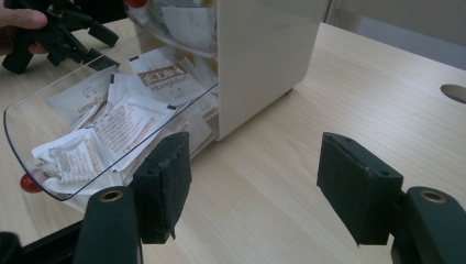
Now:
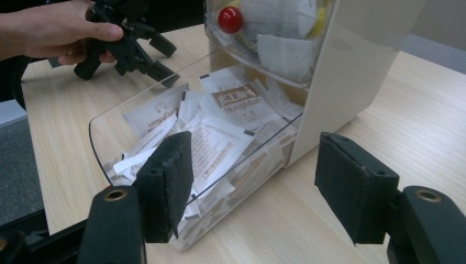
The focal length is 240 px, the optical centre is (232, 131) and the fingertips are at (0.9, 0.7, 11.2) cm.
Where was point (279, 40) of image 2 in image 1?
[180, 10]
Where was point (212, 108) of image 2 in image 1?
[139, 87]
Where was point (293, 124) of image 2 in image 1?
[217, 96]
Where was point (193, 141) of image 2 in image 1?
[113, 119]
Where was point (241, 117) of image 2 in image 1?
[168, 94]
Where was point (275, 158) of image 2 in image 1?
[200, 130]
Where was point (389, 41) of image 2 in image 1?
[303, 11]
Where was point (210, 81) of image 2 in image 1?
[140, 63]
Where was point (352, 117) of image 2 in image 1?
[287, 89]
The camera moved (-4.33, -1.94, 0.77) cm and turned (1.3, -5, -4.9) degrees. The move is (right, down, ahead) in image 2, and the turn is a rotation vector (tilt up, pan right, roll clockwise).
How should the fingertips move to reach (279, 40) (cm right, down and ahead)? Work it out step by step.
In image 1: (180, 10)
Lens distortion: small
Corrected for the turn = (180, 10) rotated by (-1.3, 5, 4.9) degrees = (212, 15)
Disparity in x = 212 - 279 = -67 px
Pixels from centre = 212 - 232 = -20 px
Depth = (focal length * move right - pixels from centre * move ahead) / disparity = (240 * (-4.33) - (-20) * 0.77) / (-67) = (-1039.2 - (-15.4)) / (-67) = -1023.8 / (-67) = 15.3 cm
Right of the camera = (x - centre x) * depth / focal length = (279 - 232) * 15.3 / 240 = 3.0 cm
Down from the camera = (y - centre y) * depth / focal length = (40 - 131) * 15.3 / 240 = -5.8 cm
From the fingertips = (right, down, depth) - fingertips = (3.0, -5.8, 15.3) - (0.9, 0.7, 11.2) = (2.1, -6.5, 4.1) cm
Would closing now pinch that exact spot? no
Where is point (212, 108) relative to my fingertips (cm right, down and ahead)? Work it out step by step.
In image 1: (139, 87)
Lens distortion: small
Corrected for the turn = (139, 87) rotated by (-1.3, 5, 4.9) degrees = (166, 87)
Disparity in x = 166 - 212 = -46 px
Pixels from centre = 166 - 232 = -66 px
Depth = (focal length * move right - pixels from centre * move ahead) / disparity = (240 * (-4.33) - (-66) * 0.77) / (-46) = (-1039.2 - (-50.82)) / (-46) = -988.38 / (-46) = 21.5 cm
Right of the camera = (x - centre x) * depth / focal length = (212 - 232) * 21.5 / 240 = -1.8 cm
Down from the camera = (y - centre y) * depth / focal length = (108 - 131) * 21.5 / 240 = -2.1 cm
From the fingertips = (right, down, depth) - fingertips = (-1.8, -2.1, 21.5) - (0.9, 0.7, 11.2) = (-2.7, -2.8, 10.3) cm
Would closing now pinch that exact spot? no
